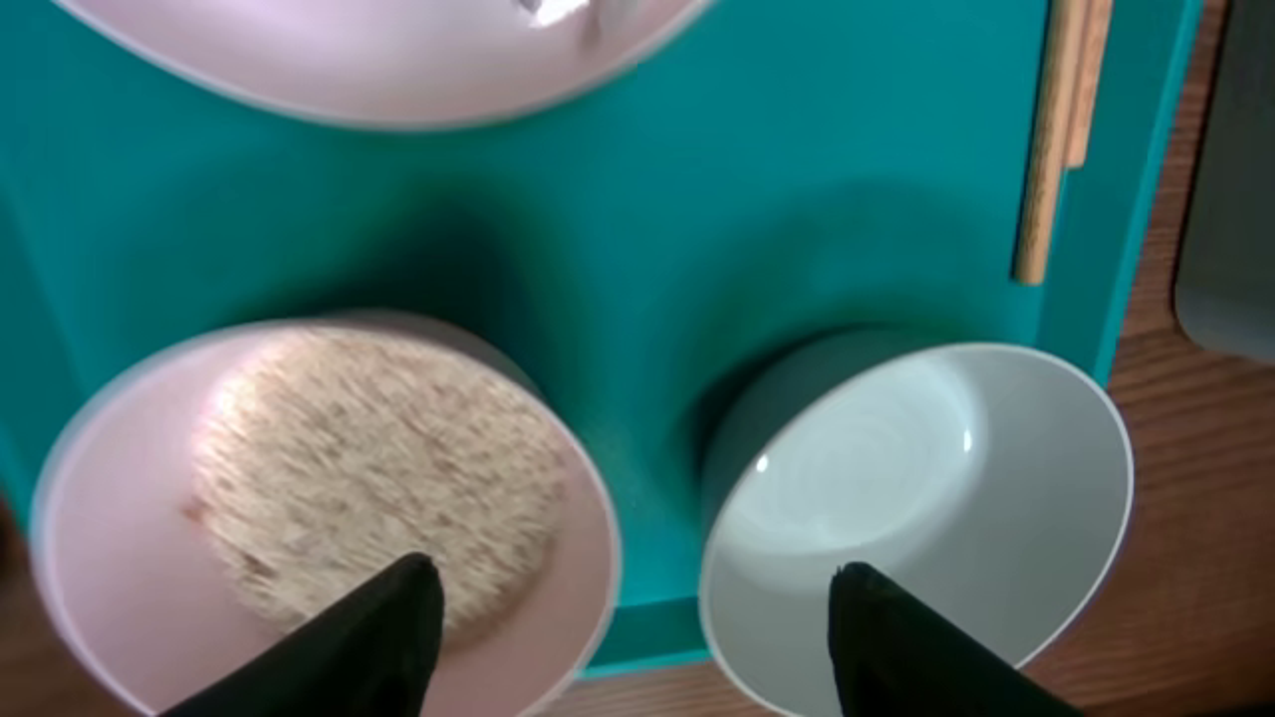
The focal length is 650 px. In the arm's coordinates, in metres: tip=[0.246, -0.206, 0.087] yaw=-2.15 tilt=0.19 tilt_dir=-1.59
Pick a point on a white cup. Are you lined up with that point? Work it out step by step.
White cup: pixel (919, 457)
Where the gripper would land: (582, 364)
Offset right in the picture ≈ 0.106 m
Offset up in the picture ≈ -0.034 m
Picture right, in the arm's axes = (cos(yaw), sin(yaw)) = (cos(-2.15), sin(-2.15)) = (-0.547, -0.837)
Picture up, in the arm's axes = (-sin(yaw), cos(yaw)) = (0.837, -0.547)
Move = offset right × picture right + offset up × picture up = 0.106 × (-0.547, -0.837) + (-0.034) × (0.837, -0.547) = (-0.086, -0.070) m
New position = tip + move = (0.246, -0.206) + (-0.086, -0.070) = (0.160, -0.276) m
Length of the move = √((-0.086)² + (-0.070)²) = 0.111 m
Lined up (within 0.02 m)? 0.111 ≥ 0.02, so no
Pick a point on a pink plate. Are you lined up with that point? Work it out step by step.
Pink plate: pixel (152, 624)
Where the gripper would land: (582, 364)
Offset right in the picture ≈ -0.104 m
Offset up in the picture ≈ -0.045 m
Picture right, in the arm's axes = (cos(yaw), sin(yaw)) = (cos(-2.15), sin(-2.15)) = (-0.547, -0.837)
Picture up, in the arm's axes = (-sin(yaw), cos(yaw)) = (0.837, -0.547)
Move = offset right × picture right + offset up × picture up = -0.104 × (-0.547, -0.837) + (-0.045) × (0.837, -0.547) = (0.019, 0.112) m
New position = tip + move = (0.246, -0.206) + (0.019, 0.112) = (0.265, -0.094) m
Length of the move = √(0.019² + 0.112²) = 0.114 m
Lined up (within 0.02 m)? 0.114 ≥ 0.02, so no
